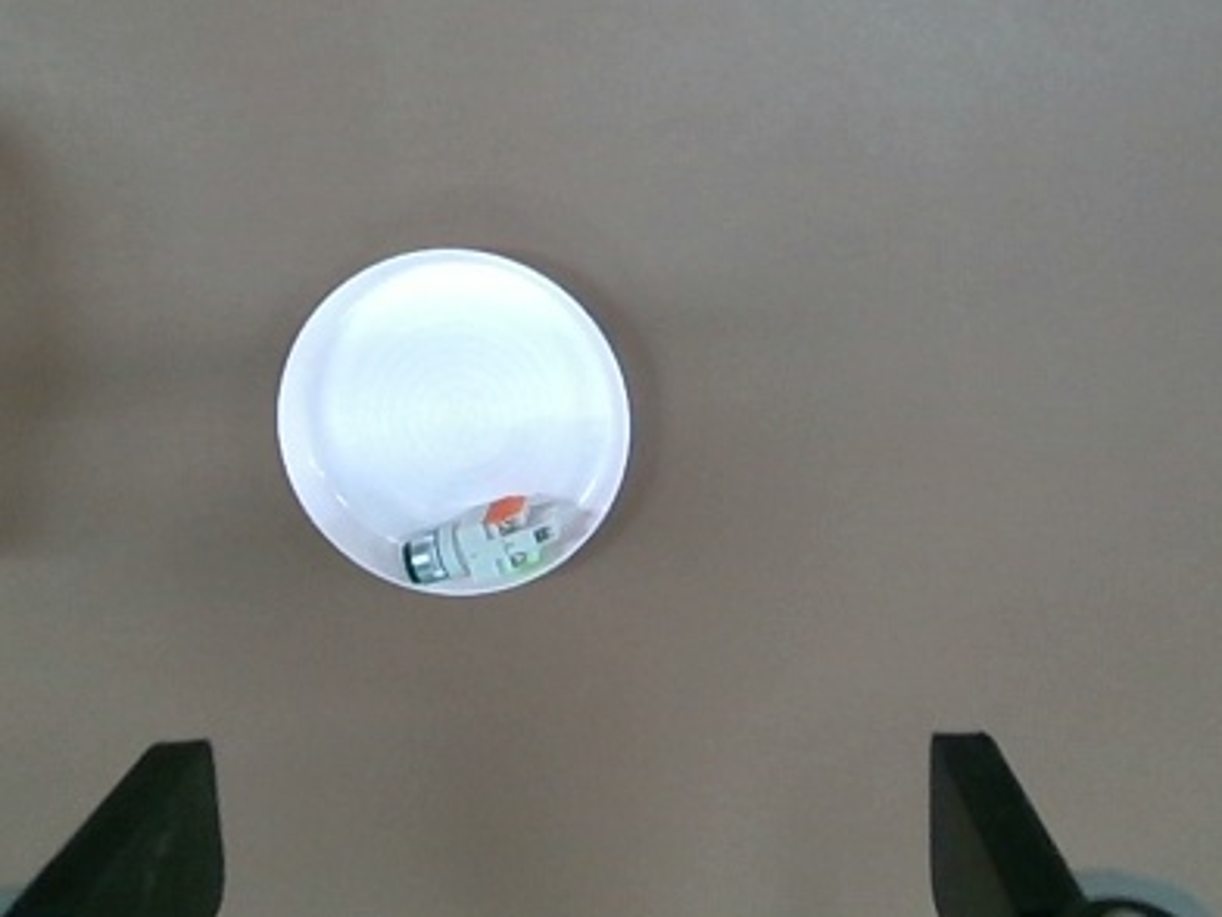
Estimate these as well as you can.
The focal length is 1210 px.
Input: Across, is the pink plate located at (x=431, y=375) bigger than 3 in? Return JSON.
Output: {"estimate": true}
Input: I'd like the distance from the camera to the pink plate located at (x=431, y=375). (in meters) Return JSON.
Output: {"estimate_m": 0.635}
